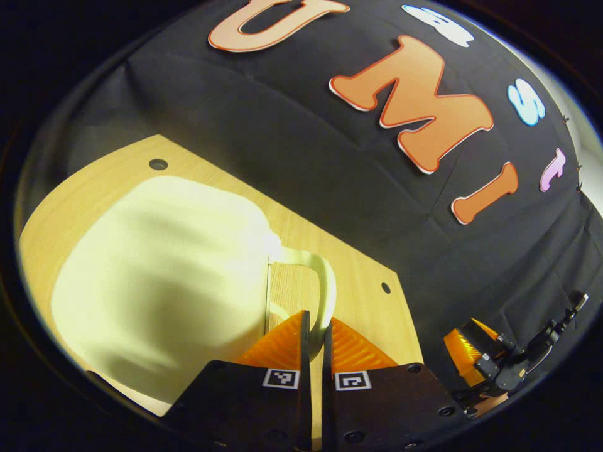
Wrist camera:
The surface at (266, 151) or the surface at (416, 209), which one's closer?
The surface at (266, 151).
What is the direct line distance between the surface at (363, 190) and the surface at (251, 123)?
14.6in.
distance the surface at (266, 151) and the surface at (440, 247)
30.5in.
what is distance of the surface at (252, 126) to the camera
17.3in.
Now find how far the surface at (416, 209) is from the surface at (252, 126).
22.0in.
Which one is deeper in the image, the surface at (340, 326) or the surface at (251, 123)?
The surface at (251, 123).
